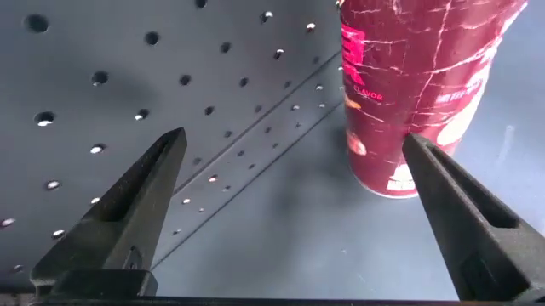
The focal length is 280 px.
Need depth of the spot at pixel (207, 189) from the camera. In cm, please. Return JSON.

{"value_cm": 19.3}

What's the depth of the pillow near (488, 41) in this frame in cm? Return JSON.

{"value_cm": null}

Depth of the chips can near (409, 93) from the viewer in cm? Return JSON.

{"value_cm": 11.1}

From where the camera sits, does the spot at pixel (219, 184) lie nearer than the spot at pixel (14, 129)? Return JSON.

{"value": false}

